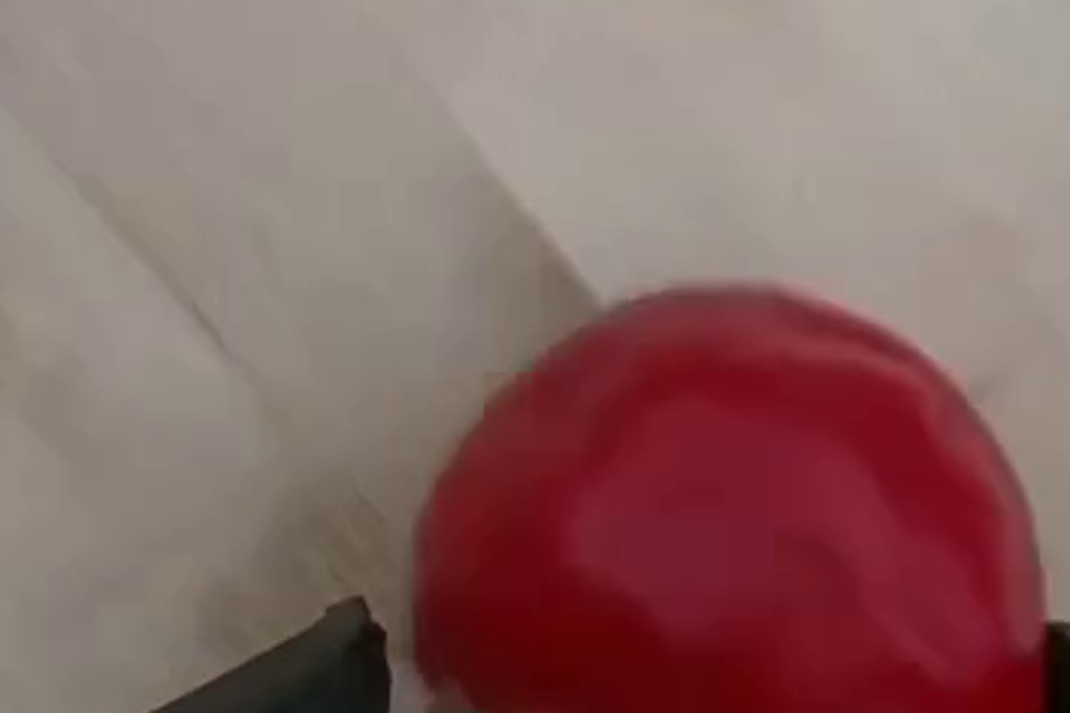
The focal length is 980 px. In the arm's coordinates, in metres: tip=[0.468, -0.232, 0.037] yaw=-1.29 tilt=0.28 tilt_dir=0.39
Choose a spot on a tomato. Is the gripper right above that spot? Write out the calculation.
Tomato: at (726, 602)
Going straight down, the gripper lands at: (729, 649)
Error right in the image ≈ -0.001 m
Error up in the image ≈ 0.010 m
Image right, in the arm's axes = (cos(yaw), sin(yaw)) = (cos(-1.29), sin(-1.29)) = (0.277, -0.961)
Image up, in the arm's axes = (-sin(yaw), cos(yaw)) = (0.961, 0.277)
Move = error right · image right + error up · image up = -0.001 · (0.277, -0.961) + 0.010 · (0.961, 0.277) = (0.009, 0.004) m
Goal = tip + move = (0.468, -0.232) + (0.009, 0.004) = (0.477, -0.228) m
Length of the move = √(0.009² + 0.004²) = 0.010 m
Lined up (within 0.02 m)? 0.010 < 0.02, so yes
